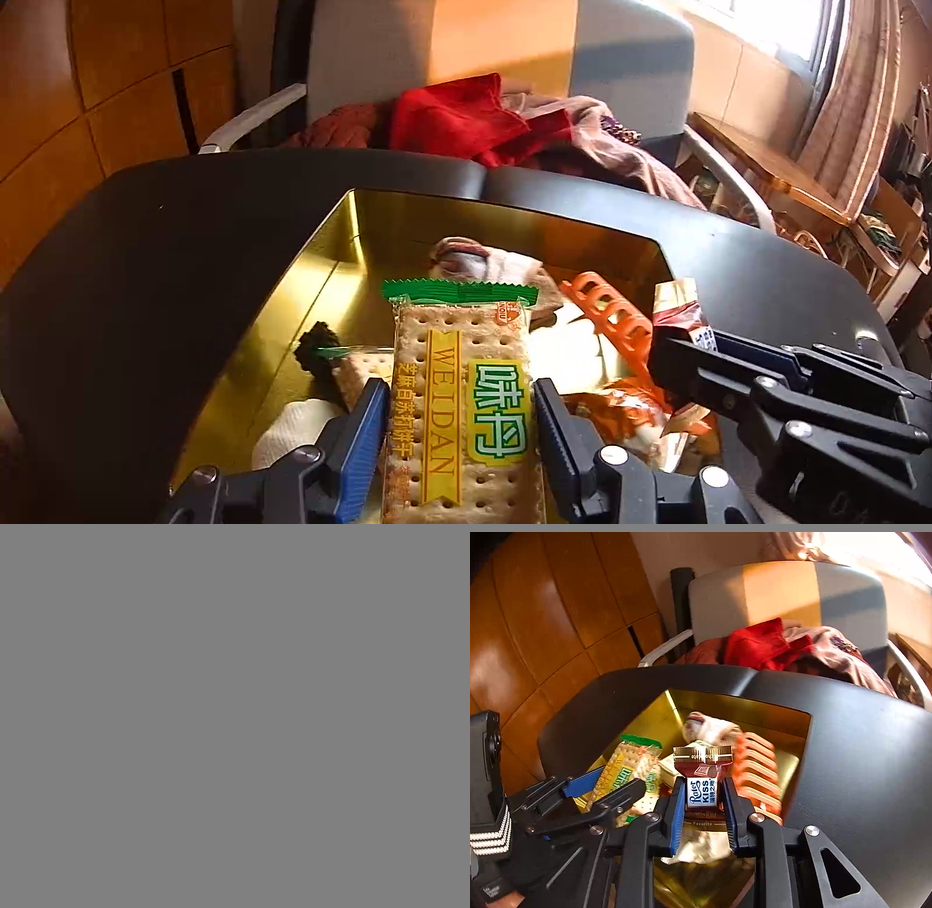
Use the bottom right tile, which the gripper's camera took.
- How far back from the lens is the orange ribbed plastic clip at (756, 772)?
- 16.9 cm
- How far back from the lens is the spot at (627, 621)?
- 117.3 cm
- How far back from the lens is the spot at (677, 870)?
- 16.0 cm
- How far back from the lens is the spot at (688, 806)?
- 10.4 cm
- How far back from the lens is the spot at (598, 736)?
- 42.9 cm
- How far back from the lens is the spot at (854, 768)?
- 19.0 cm
